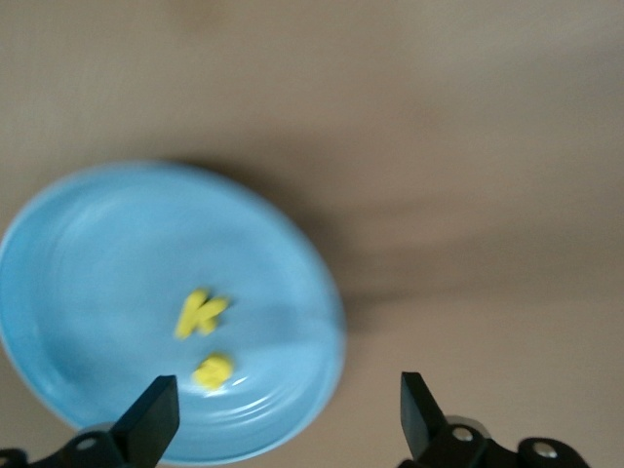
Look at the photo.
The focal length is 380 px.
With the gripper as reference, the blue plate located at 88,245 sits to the left.
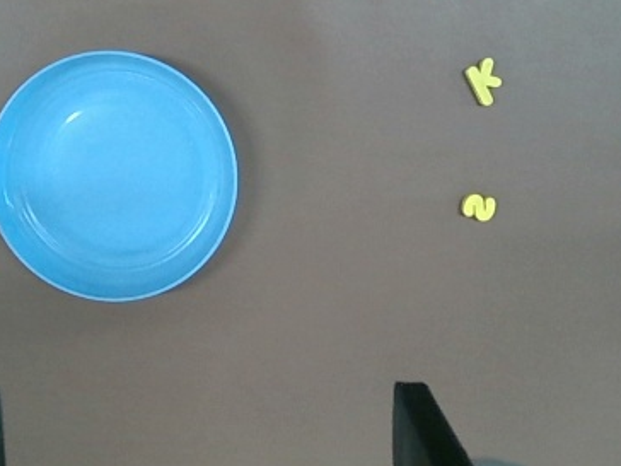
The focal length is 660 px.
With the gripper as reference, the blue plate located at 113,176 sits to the left.
